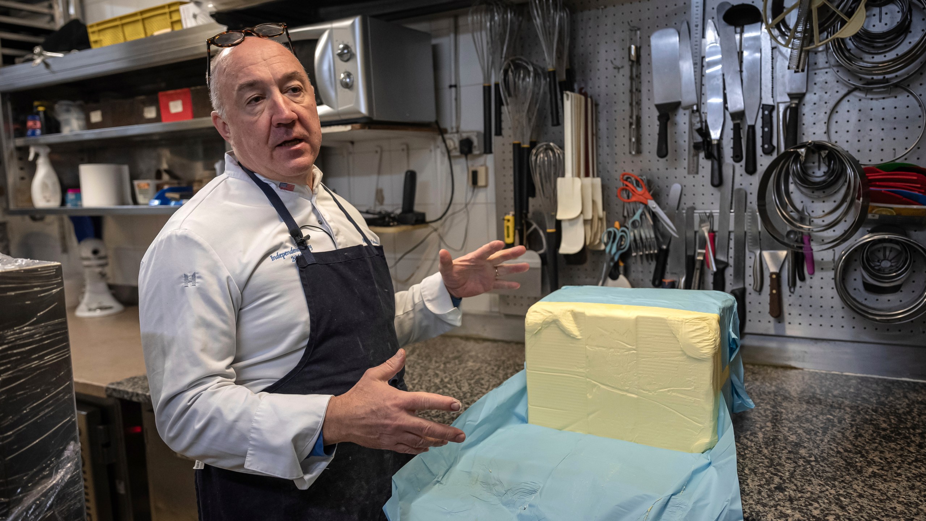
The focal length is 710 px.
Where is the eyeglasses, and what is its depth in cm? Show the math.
Pixel: (240, 38)
Opposite edges: (205, 51), (285, 27)
Span in pixels = √((285 - 205)² + (51 - 27)²) = 84 px
True span ≈ 13.5 cm
Depth = focal length · true span / span in pixels = 710 · 13.5 / 84 = 114.1 cm
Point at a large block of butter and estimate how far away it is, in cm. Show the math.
Pixel: (629, 364)
Opposite edges: (527, 351), (727, 377)
Span in pixels = √((727 - 527)² + (377 - 351)²) = 202 px
True span ≈ 33.6 cm
Depth = focal length · true span / span in pixels = 710 · 33.6 / 202 = 118.1 cm
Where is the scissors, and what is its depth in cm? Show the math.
Pixel: (642, 198)
Opposite edges: (620, 176), (678, 233)
Span in pixels = √((678 - 620)² + (233 - 176)²) = 81 px
True span ≈ 20.7 cm
Depth = focal length · true span / span in pixels = 710 · 20.7 / 81 = 181.4 cm
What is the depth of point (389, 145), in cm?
224.6
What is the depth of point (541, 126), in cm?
193.6
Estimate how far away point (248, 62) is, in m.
1.125
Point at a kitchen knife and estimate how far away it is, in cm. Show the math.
Pixel: (713, 97)
Opposite edges: (709, 20), (717, 185)
Span in pixels = √((717 - 709)² + (185 - 20)²) = 165 px
True span ≈ 39.7 cm
Depth = focal length · true span / span in pixels = 710 · 39.7 / 165 = 170.8 cm
